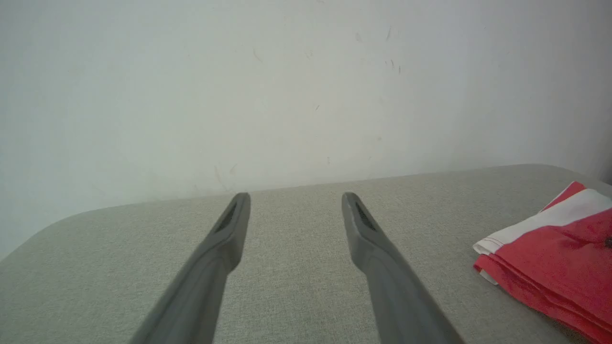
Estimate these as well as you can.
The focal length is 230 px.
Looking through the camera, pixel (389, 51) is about 19 in away.
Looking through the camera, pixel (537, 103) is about 23 in away.
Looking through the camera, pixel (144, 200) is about 22 in away.
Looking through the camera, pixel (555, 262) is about 8 in away.
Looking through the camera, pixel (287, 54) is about 18 in away.
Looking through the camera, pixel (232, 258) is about 3 in away.
